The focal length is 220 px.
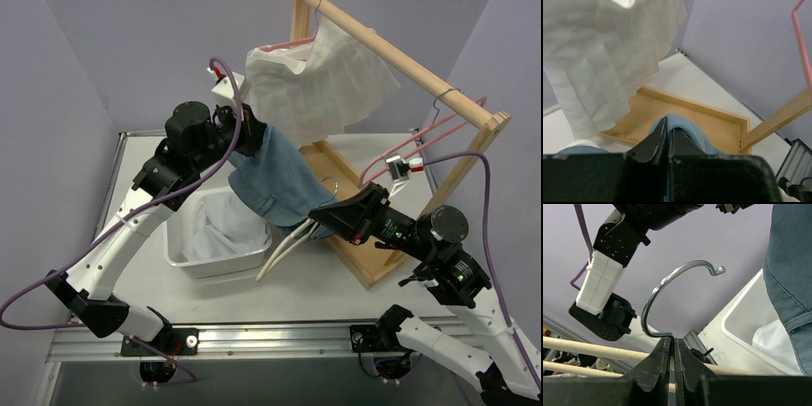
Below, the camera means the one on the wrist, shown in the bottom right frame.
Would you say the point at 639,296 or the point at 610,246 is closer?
the point at 610,246

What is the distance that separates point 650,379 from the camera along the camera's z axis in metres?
0.073

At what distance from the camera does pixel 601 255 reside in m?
0.325

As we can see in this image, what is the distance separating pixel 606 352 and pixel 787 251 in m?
0.191

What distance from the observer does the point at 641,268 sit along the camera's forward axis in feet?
2.506

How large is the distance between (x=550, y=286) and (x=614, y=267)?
43.6 centimetres

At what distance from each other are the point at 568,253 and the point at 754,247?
68.0 centimetres

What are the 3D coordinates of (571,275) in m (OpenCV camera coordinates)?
(-0.334, -0.092, 0.670)

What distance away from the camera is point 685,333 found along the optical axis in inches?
36.54

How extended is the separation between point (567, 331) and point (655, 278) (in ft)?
1.151

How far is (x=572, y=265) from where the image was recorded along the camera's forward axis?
0.660 metres

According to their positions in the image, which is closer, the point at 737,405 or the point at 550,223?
the point at 737,405

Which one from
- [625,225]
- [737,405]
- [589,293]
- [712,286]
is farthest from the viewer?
[712,286]

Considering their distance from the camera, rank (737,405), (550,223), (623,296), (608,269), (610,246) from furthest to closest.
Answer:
(623,296), (550,223), (608,269), (610,246), (737,405)

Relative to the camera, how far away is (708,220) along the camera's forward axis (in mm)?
772

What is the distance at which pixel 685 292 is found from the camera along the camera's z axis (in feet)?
2.797

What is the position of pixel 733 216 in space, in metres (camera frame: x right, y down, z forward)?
(0.202, -0.321, 0.792)

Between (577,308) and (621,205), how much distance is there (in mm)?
260

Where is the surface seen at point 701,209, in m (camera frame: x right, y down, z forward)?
(0.083, -0.329, 0.750)

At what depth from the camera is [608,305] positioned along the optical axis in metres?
0.483

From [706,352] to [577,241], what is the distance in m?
0.546

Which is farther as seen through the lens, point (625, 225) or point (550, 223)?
point (550, 223)

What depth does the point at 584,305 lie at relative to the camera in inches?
17.14
